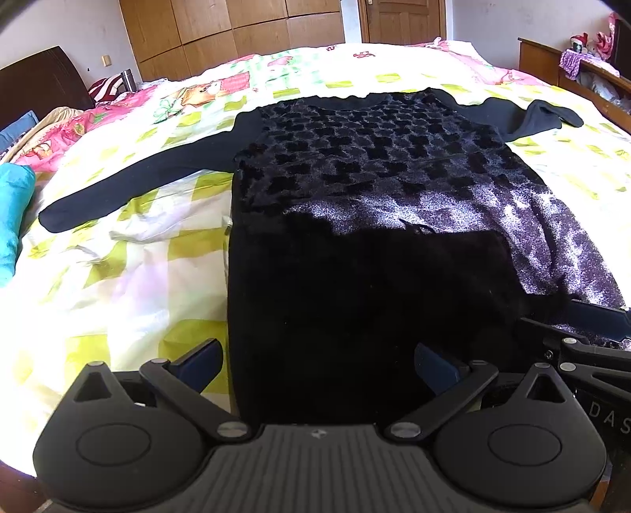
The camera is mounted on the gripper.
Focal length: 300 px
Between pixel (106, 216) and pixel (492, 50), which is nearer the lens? Pixel (106, 216).
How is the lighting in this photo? The room is brightly lit, with the pale parts of the bed cover looking washed out.
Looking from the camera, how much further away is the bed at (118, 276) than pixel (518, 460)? 6.9in.
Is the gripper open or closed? It is open.
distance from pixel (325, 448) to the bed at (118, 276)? 9.5in.
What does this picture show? A dark long-sleeved garment is spread out on a bed with a green and white checked cover, with black gripper parts in the foreground.
